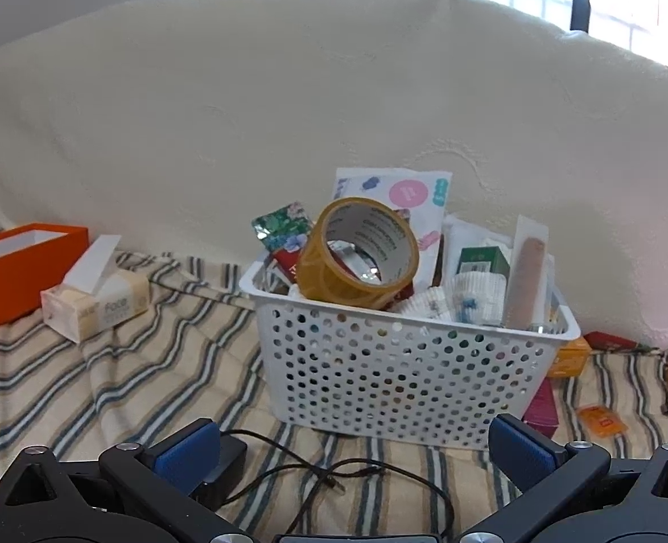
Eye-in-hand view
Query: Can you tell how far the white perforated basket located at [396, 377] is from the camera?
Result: 35.3 centimetres
